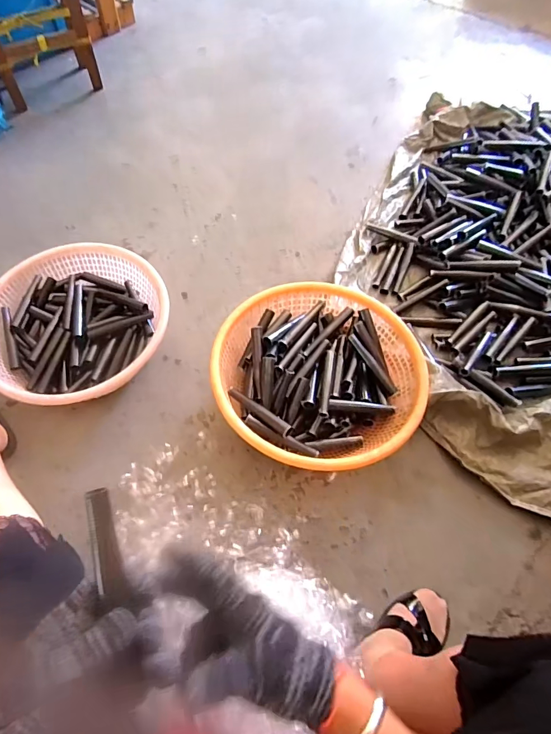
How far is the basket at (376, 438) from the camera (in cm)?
85.4
